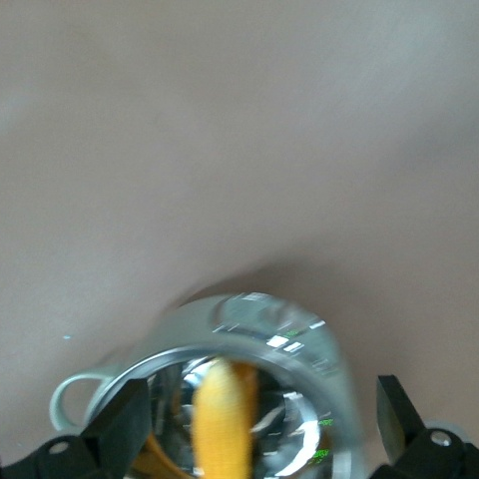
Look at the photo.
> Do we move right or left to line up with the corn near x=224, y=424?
Left
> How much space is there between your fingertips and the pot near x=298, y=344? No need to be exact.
~15 cm
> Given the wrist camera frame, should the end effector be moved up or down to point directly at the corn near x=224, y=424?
Down
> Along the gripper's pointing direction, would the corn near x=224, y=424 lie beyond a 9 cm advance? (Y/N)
Y
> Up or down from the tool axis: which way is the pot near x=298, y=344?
Down
